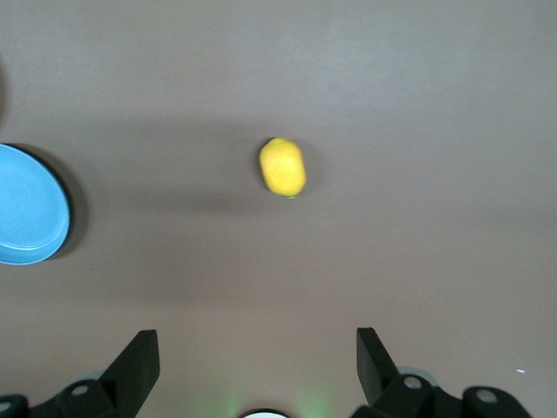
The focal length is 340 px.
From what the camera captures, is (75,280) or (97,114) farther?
(75,280)

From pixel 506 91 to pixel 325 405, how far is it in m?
0.637

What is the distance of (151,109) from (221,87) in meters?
0.108

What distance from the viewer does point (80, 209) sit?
1.785 ft

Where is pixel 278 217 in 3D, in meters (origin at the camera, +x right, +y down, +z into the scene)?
(-0.004, 0.011, 0.542)

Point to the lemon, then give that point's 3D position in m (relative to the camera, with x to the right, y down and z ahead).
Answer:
(283, 167), at (0.004, -0.059, 0.470)

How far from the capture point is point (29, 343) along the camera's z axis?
2.082 feet

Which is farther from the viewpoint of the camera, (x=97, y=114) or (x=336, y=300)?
(x=336, y=300)

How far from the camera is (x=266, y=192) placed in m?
0.529

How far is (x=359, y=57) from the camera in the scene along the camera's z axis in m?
0.462

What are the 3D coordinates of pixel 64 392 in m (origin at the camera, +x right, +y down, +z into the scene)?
(-0.066, 0.056, 0.102)

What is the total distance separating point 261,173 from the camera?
1.703ft

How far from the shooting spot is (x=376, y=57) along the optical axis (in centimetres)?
46.2

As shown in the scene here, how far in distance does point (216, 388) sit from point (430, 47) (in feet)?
2.283

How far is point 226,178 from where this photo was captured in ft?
1.716

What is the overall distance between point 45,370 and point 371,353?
77.1 centimetres

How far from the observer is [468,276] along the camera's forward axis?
571 mm

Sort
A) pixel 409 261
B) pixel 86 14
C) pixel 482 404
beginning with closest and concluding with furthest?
1. pixel 482 404
2. pixel 86 14
3. pixel 409 261
